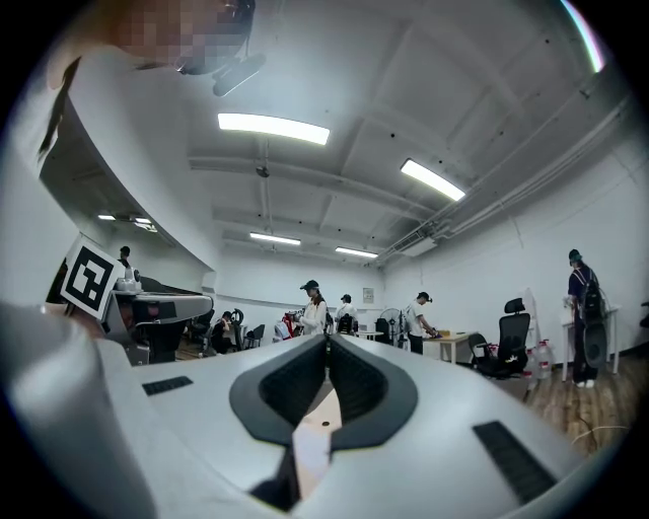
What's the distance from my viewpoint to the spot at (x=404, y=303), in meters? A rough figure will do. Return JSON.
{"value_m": 4.20}
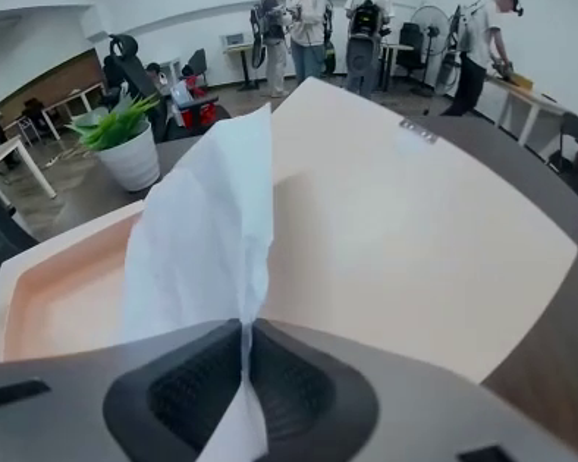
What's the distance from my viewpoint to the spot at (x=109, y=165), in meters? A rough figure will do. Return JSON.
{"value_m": 0.26}
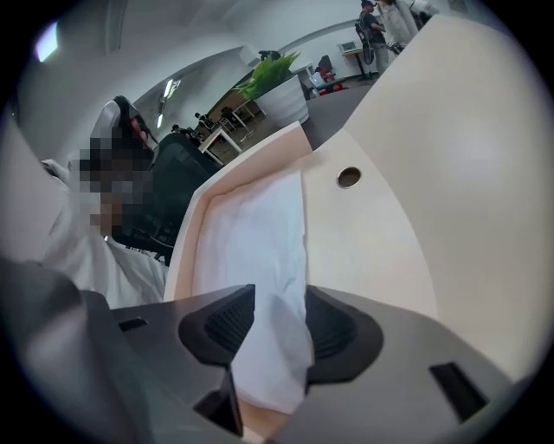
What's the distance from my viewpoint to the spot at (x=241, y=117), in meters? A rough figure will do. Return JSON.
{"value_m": 4.14}
